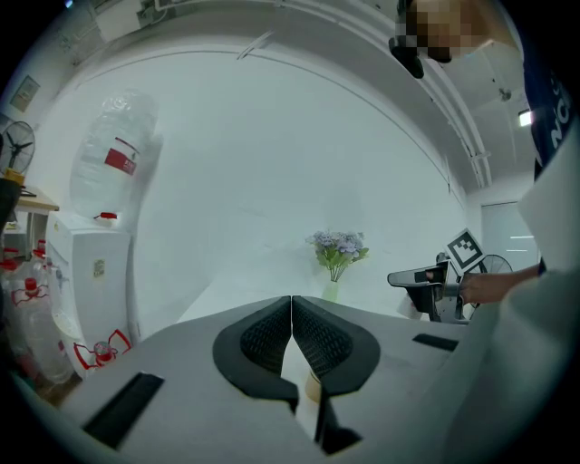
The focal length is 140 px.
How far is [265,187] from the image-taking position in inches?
22.00

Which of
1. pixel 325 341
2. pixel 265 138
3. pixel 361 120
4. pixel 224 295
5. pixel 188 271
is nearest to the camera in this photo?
pixel 325 341

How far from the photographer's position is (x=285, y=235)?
1.882 feet

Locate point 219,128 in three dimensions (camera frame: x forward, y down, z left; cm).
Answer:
(51.2, -48.0, 33.0)

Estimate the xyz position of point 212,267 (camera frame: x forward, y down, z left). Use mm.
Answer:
(496, 150, 311)

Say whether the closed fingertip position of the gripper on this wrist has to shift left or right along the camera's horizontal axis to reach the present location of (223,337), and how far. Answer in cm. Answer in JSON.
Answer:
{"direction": "left", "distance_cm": 4.0}

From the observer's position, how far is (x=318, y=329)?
0.240 feet

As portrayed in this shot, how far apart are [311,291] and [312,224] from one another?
1.013 feet

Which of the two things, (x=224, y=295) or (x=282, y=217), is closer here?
(x=224, y=295)

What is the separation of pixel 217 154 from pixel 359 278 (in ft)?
3.01

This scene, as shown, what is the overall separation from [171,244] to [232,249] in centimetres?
26.2

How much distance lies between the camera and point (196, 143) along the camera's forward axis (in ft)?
1.59

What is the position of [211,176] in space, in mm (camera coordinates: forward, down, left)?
(505, -227, 328)

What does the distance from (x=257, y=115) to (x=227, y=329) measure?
0.81 meters

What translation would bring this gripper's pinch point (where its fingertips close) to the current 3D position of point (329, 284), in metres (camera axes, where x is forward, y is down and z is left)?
(0.383, 0.152, -0.142)

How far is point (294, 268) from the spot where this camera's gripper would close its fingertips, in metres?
0.48

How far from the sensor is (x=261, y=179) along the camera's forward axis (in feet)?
1.82

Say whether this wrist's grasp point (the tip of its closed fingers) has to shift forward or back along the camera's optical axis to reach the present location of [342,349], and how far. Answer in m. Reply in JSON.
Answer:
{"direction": "back", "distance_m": 0.056}

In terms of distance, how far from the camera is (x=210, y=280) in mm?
491

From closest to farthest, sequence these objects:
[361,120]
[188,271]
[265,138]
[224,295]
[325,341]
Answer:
[325,341] < [224,295] < [188,271] < [265,138] < [361,120]

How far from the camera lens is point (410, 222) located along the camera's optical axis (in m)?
0.81

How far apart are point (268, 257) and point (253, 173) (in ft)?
1.19

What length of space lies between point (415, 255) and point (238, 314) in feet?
4.05

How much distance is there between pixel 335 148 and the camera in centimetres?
65.8

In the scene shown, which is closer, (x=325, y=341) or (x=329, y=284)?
(x=325, y=341)

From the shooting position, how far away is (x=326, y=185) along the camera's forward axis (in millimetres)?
632

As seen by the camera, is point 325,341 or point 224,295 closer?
point 325,341
